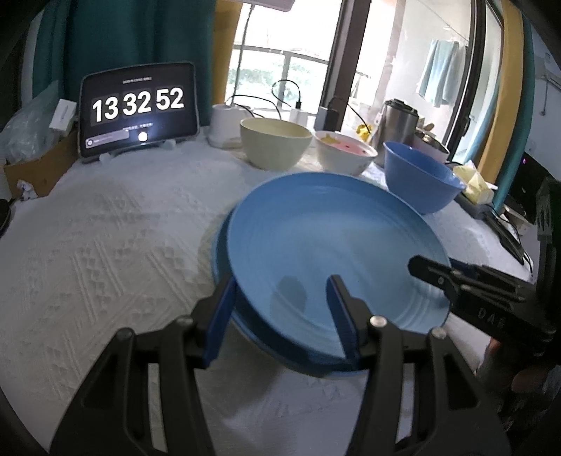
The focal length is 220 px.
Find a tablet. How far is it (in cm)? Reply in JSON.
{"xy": [139, 112], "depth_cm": 29.5}
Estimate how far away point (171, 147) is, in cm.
33.9
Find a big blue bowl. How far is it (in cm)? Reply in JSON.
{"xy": [421, 179], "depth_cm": 25.1}
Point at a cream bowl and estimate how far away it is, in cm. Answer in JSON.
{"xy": [275, 147], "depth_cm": 29.3}
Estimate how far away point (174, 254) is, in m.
0.176
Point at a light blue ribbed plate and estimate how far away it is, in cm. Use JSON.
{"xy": [316, 239], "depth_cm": 18.4}
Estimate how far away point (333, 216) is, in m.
0.206
